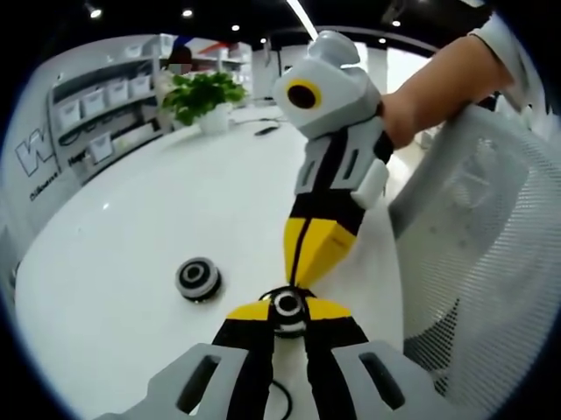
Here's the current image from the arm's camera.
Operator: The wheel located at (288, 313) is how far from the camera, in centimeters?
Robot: 11.5 cm.
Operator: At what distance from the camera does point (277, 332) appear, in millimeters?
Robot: 109 mm.
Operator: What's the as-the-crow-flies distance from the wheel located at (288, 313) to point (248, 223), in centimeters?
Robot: 13.0 cm.
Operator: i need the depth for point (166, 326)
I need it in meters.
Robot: 0.116 m.
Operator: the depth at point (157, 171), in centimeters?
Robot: 41.4 cm.
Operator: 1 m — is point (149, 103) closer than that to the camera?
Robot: Nope.
